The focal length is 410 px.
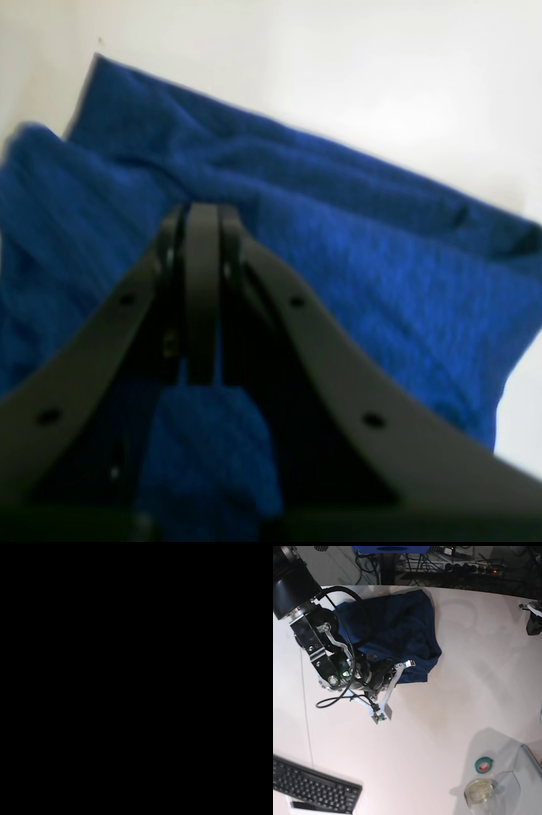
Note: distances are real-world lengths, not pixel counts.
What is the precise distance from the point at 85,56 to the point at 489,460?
194 millimetres

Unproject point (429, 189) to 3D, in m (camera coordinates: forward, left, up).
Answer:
(0.169, -0.060, 0.031)

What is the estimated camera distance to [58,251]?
17.6cm

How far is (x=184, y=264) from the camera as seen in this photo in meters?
0.095

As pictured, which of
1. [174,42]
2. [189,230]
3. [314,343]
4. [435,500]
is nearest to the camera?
[435,500]

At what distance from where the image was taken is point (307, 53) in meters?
0.163

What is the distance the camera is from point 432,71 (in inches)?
6.41

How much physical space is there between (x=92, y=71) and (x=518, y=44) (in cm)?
16.3

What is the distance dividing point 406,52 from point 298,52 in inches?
1.55

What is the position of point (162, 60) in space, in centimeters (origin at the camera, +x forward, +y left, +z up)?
(16.7, 4.5, 8.8)

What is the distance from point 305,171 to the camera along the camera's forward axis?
0.166 m

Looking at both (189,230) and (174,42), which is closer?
(189,230)

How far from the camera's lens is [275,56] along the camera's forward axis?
0.164 meters

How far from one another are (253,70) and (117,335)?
13.4 cm

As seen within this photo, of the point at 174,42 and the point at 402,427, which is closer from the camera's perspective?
the point at 402,427

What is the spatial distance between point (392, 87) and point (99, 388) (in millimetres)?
154

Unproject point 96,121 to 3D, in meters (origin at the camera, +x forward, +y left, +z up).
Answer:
(0.172, 0.077, 0.066)

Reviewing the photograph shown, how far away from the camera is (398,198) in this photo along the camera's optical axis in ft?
0.554

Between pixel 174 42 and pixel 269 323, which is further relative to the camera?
pixel 174 42

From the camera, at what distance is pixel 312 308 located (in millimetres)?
84

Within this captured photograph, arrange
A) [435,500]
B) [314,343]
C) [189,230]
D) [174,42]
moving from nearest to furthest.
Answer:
[435,500]
[314,343]
[189,230]
[174,42]

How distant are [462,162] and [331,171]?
4.9 cm

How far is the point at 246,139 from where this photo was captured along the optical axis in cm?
16.6
